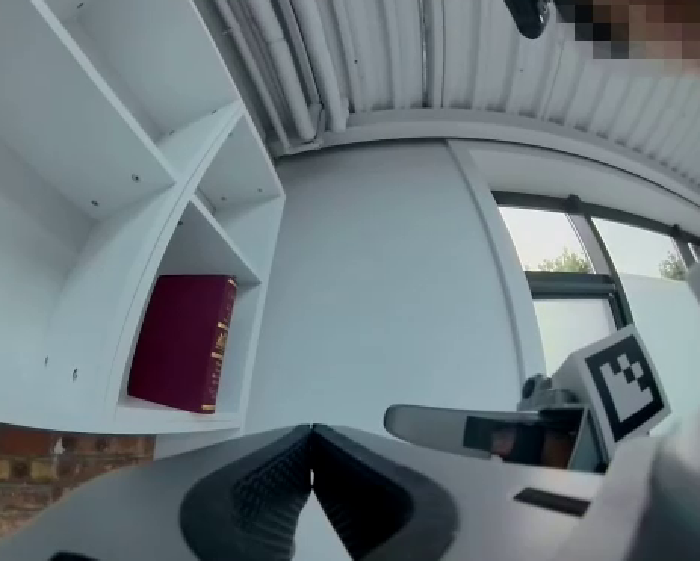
Question: Estimate the true distance between the book at [182, 344] and the point at [476, 354]. Tell me briefly.
Answer: Estimated: 0.793 m.

Question: Estimate the camera's range to the book at [182, 344]. Answer in a sentence.
Answer: It's 0.281 m away.

Question: Estimate, in the real 3D scene, the distance from the point at [407, 310] to the point at [502, 294]. Tell me briefly.
Answer: Best guess: 0.369 m.

Question: what is distance of the point at [476, 354] to the camera
Tell me briefly.
Answer: Roughly 0.681 m from the viewpoint.

Question: The point at [407, 310] — depth? Tell me briefly.
Answer: About 0.782 m.

Question: am i right that the point at [437, 386] is further from camera than the point at [188, 407]
Answer: yes

Question: What's the depth of the point at [151, 263] in this frame? Answer in a sentence.
Answer: It's 0.211 m away.

Question: How far into the scene is the point at [369, 378], counting from the camera? Tell me briefly.
Answer: Somewhere near 0.677 m.

